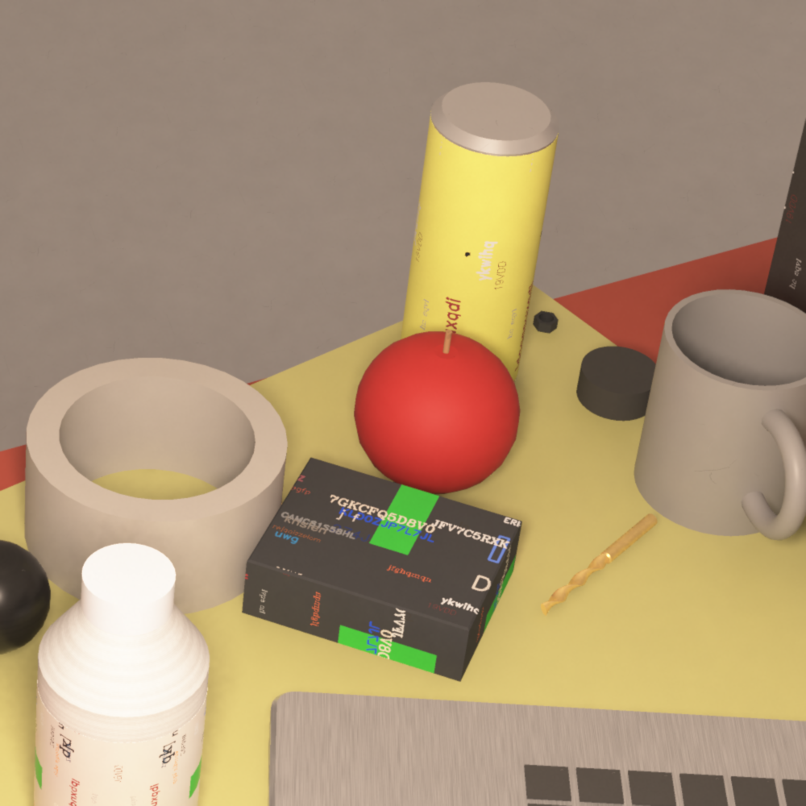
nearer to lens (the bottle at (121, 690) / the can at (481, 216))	the bottle
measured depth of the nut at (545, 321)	1.164 metres
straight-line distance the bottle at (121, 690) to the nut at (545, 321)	0.396 metres
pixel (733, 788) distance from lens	0.927 metres
